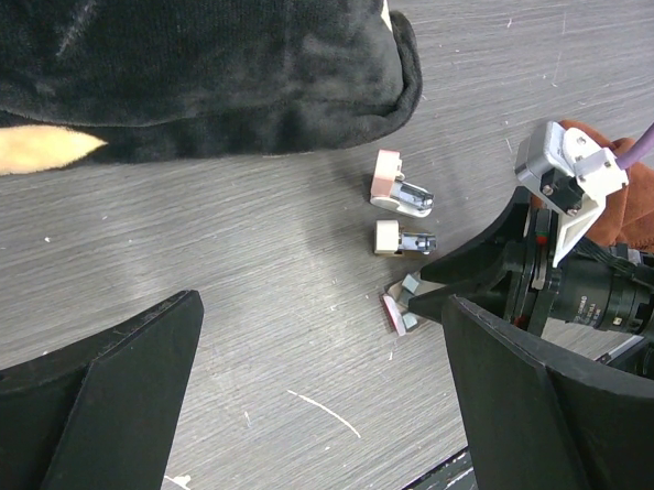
is pixel (87,109) behind pixel (189,122) depth-wise
[A] Yes
[B] No
Answer:
B
What's the distance to pixel (275,465) from the camera position?
[A] 67.4 cm
[B] 32.9 cm
Answer:
B
what is distance of pixel (454,203) to the camera
[A] 153.3 cm
[B] 42.1 cm
[C] 80.3 cm
Answer:
B
How far away does pixel (647,307) sit from the point where this was shot?
[A] 27.1 cm
[B] 13.3 cm
[C] 111.5 cm
[D] 54.9 cm
Answer:
A
